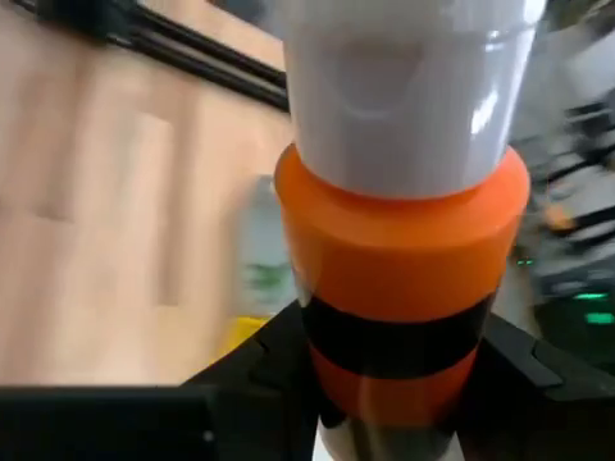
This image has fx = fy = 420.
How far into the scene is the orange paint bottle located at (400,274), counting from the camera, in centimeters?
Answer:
5.2 cm
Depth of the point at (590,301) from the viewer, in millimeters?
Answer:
2432 mm
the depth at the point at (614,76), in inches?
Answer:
128.3 in
